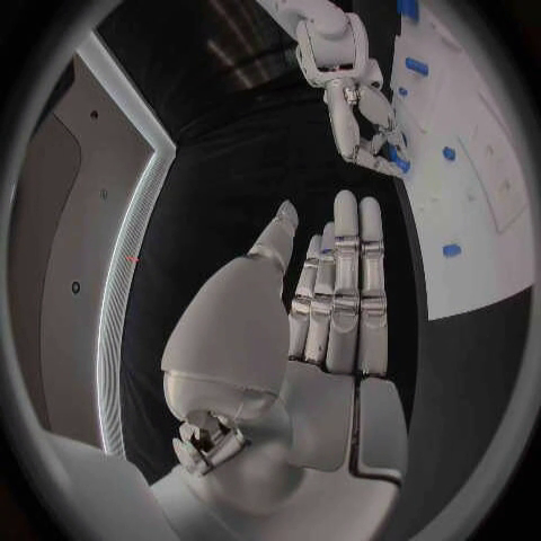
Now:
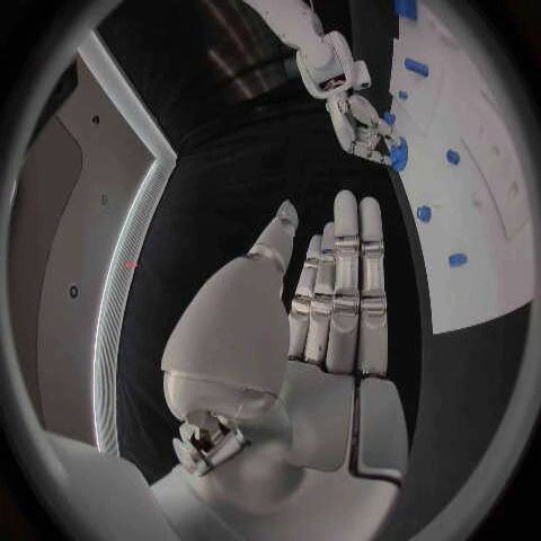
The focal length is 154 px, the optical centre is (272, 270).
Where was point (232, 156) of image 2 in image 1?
[232, 147]
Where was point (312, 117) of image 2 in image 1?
[311, 108]
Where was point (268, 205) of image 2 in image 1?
[268, 199]
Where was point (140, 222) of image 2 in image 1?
[140, 215]
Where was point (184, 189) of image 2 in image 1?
[183, 181]
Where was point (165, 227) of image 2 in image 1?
[165, 219]
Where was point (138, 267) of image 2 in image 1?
[139, 261]
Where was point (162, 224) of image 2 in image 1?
[163, 217]
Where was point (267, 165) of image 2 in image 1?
[267, 155]
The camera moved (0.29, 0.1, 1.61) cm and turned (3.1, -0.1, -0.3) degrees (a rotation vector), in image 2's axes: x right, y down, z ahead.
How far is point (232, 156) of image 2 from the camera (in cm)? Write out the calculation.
Same point in image 1: (232, 147)
Lens distortion: too large to triangulate
Depth by eye ≈ 104.1 cm
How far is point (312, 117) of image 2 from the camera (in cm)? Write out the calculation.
Same point in image 1: (311, 108)
Lens distortion: too large to triangulate
Depth by eye ≈ 95.0 cm
